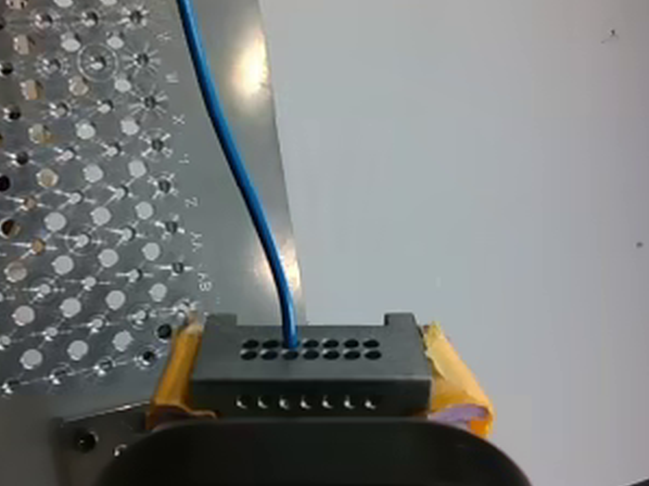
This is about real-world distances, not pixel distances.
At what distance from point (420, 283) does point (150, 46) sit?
0.195 metres

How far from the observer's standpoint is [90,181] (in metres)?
0.300

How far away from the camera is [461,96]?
0.393 m

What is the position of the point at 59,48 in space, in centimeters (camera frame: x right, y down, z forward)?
(-12.1, -8.8, 29.6)

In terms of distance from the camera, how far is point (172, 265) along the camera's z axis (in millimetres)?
313

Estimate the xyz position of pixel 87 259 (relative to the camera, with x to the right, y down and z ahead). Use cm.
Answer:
(-11.0, 0.8, 29.9)

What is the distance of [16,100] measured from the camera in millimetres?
290

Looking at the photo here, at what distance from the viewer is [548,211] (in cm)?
41.5

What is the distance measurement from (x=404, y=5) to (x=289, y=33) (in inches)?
2.91

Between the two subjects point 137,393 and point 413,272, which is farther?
point 413,272

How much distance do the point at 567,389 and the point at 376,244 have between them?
0.168 metres

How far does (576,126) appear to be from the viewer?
1.398 ft

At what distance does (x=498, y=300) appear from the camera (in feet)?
1.328

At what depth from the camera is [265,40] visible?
34.7cm

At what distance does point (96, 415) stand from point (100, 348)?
3.1 centimetres

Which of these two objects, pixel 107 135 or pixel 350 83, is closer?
pixel 107 135

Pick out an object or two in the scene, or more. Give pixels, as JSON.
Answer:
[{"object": "black connector", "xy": [311, 354]}, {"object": "cable", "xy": [239, 163]}]

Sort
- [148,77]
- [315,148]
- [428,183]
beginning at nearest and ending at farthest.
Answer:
[148,77], [315,148], [428,183]
